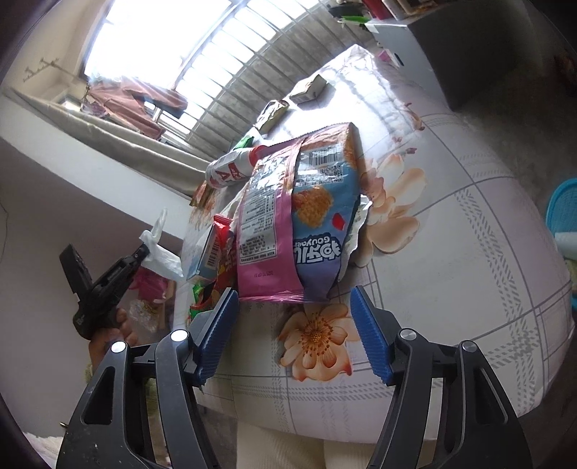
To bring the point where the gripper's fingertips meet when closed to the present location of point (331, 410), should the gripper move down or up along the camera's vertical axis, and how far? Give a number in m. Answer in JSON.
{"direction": "down", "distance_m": 0.090}

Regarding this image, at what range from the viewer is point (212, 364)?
0.070m

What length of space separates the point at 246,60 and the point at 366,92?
1.848 meters

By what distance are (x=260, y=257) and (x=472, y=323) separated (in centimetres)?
17.6

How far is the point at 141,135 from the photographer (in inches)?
43.21

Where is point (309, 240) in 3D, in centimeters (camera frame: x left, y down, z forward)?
(-1.2, 0.2, 17.6)

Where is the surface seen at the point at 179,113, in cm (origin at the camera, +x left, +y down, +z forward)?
(100.2, -107.6, 151.1)

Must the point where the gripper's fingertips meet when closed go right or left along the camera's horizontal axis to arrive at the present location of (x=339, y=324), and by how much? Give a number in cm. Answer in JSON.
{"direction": "right", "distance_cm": 3.2}

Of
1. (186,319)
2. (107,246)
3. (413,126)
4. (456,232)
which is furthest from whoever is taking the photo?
(107,246)

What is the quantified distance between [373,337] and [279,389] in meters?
0.138

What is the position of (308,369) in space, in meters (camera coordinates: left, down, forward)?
(-0.011, 0.106, 0.155)

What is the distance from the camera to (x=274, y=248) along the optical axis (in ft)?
0.625

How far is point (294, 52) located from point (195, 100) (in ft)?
3.329

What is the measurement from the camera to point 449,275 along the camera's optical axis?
110 mm

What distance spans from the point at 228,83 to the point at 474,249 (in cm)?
216.3

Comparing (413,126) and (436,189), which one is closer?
(436,189)

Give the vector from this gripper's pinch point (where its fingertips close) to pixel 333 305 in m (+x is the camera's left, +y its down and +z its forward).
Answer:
(-0.029, 0.016, 0.038)

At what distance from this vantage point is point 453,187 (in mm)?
125

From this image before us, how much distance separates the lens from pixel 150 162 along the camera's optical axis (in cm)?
108.1

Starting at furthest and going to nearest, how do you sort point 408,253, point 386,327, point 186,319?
point 186,319
point 408,253
point 386,327

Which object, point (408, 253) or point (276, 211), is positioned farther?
point (276, 211)

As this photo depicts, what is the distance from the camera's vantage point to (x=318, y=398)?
0.137 metres

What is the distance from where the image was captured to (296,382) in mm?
157

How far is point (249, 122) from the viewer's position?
1.967m

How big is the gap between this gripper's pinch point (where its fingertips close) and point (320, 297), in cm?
4.7

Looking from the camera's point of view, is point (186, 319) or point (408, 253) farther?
point (186, 319)

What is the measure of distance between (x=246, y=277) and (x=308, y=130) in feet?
0.781
